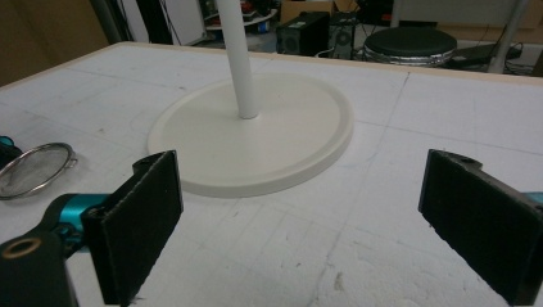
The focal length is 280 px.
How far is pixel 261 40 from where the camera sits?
2588 millimetres

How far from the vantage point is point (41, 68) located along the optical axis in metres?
1.591

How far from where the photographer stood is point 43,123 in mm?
355

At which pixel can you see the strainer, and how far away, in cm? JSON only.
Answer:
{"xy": [34, 168], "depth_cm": 27.6}

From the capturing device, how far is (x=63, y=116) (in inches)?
14.41

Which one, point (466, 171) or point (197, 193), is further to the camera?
point (197, 193)

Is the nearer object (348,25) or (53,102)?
(53,102)

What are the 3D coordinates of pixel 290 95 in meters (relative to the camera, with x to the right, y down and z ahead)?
(0.021, -0.064, 0.311)

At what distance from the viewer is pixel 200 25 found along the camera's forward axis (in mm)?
2428

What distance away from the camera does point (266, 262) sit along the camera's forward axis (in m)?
0.170

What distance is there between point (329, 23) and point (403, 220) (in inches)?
66.23

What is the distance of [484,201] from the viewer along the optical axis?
0.234 ft

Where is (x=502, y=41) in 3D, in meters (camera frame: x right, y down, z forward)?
(1.299, -0.629, 1.561)

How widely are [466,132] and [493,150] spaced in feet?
0.091

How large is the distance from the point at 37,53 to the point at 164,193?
2.050 metres

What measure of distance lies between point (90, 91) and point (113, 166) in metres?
0.229

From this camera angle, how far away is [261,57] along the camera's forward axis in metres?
0.455

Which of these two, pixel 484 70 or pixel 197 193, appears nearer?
pixel 197 193
